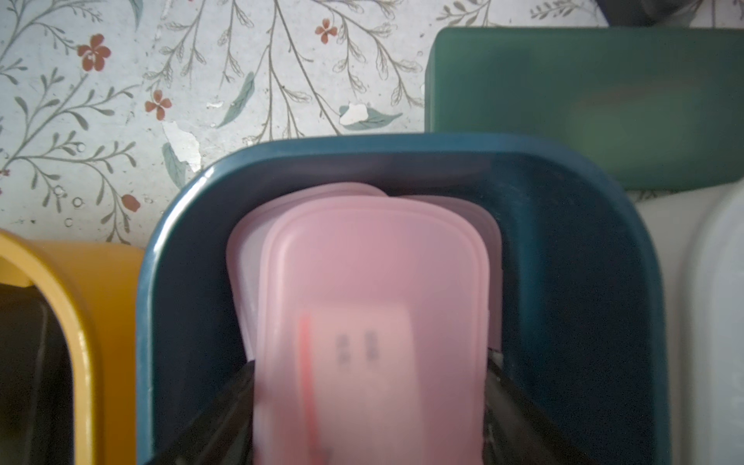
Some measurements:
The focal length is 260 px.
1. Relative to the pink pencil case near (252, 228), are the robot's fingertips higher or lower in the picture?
The robot's fingertips are lower in the picture.
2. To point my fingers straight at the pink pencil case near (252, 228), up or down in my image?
The gripper should go up.
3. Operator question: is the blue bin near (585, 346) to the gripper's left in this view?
no
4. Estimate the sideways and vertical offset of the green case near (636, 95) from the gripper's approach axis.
Shift 13.6 centimetres right and 8.5 centimetres up.
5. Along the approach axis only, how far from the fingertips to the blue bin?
Approx. 1.0 centimetres.
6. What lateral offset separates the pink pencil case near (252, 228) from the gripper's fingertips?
Probably 4.7 centimetres left.
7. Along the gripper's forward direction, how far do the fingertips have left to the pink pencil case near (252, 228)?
About 2.8 centimetres along the axis.
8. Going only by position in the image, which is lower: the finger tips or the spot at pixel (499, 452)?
The spot at pixel (499, 452) is lower in the image.
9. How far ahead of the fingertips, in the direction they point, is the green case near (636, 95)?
The green case near (636, 95) is 8.5 centimetres ahead.
